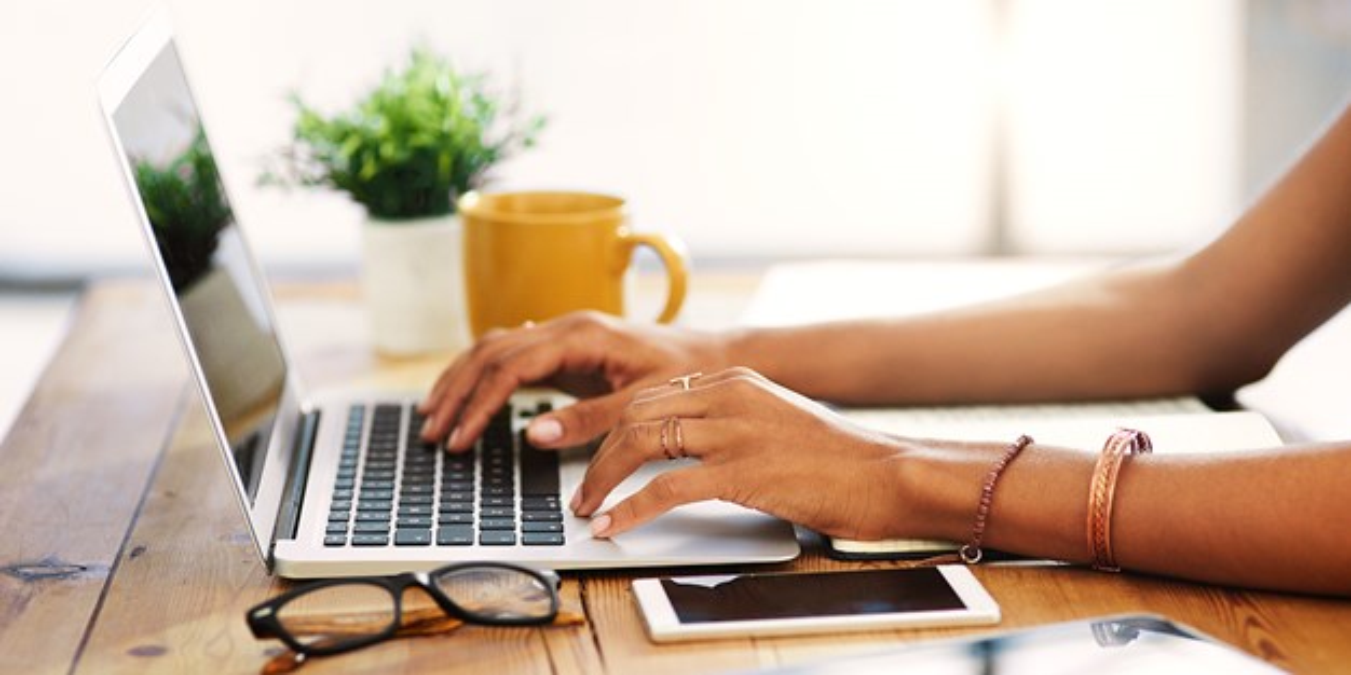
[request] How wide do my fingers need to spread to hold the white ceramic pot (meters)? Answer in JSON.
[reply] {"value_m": 0.06}
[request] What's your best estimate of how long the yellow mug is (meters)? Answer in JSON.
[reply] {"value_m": 0.12}
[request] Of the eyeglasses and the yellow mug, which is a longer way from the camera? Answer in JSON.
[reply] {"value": "yellow mug"}
